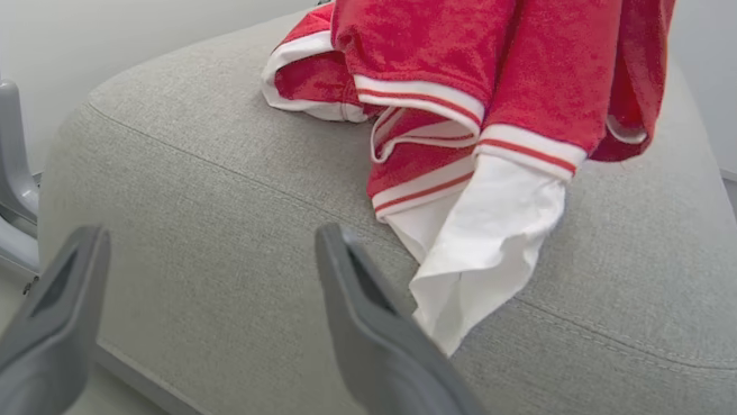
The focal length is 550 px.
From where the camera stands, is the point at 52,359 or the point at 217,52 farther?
the point at 217,52

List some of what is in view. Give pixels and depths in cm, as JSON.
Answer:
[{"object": "clothing", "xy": [479, 6], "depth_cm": 30.1}]

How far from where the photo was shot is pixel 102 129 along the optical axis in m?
0.410

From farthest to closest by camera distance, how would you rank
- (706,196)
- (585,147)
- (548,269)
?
(706,196) > (548,269) > (585,147)

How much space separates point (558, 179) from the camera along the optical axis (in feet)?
0.936

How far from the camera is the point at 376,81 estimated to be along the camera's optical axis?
0.321 m

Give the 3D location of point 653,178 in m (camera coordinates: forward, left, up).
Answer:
(0.470, -0.207, 0.022)

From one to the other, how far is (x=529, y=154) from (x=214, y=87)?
26.8cm

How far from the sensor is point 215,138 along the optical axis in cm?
39.7

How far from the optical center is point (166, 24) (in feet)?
2.910

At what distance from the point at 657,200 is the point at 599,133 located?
178mm

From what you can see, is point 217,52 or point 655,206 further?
point 217,52

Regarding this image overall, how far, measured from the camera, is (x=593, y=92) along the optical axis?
28.8 cm

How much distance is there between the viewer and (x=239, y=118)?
1.360ft

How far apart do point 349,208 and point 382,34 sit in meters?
0.111

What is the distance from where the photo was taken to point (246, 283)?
37.6 cm

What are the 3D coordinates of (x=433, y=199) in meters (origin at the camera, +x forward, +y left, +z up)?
(0.352, -0.037, 0.005)

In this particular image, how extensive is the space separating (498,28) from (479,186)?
8.2cm
